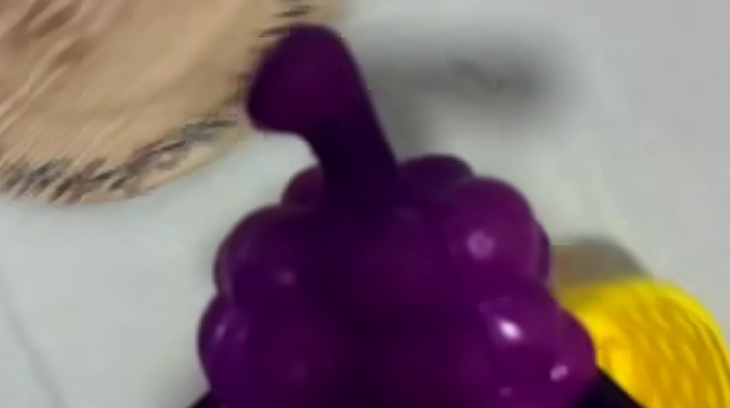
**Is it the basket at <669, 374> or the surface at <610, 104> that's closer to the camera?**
basket at <669, 374>

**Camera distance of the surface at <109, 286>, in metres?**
0.337

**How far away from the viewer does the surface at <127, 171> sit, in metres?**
0.328

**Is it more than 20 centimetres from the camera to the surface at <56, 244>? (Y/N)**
Y

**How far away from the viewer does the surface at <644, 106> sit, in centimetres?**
35.2

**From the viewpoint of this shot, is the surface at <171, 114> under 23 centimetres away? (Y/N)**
N

